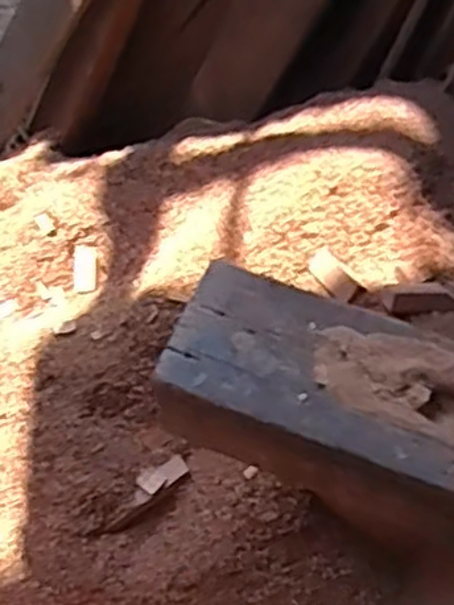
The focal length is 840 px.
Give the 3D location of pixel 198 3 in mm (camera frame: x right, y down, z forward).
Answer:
(-56, -570, 1624)

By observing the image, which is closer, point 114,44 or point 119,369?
point 119,369

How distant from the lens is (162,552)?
1243 mm

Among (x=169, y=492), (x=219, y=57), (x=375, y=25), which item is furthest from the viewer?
(x=219, y=57)

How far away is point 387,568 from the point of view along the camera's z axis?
1252mm

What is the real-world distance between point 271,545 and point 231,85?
88.7 centimetres

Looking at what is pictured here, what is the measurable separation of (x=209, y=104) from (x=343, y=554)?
901mm

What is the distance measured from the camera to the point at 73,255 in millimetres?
1492

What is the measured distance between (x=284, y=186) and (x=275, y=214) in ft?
0.17

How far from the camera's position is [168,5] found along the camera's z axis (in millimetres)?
1638

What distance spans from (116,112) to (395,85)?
1.815 ft

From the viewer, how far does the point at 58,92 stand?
1768 mm

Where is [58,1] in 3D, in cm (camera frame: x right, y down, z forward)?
(-33.6, -59.9, 167.8)

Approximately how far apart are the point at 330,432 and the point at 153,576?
0.53 m

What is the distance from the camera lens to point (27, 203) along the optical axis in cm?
158.9

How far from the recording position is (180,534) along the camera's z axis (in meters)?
1.25

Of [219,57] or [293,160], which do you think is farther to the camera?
[219,57]

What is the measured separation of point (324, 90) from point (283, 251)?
15.77 inches

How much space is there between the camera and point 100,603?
1221mm

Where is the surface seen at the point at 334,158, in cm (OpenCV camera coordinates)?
(16.8, -22.6, 134.4)

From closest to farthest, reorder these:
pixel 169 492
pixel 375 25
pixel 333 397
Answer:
pixel 333 397
pixel 169 492
pixel 375 25

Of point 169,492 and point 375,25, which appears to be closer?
point 169,492

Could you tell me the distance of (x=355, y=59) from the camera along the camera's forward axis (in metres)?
1.53
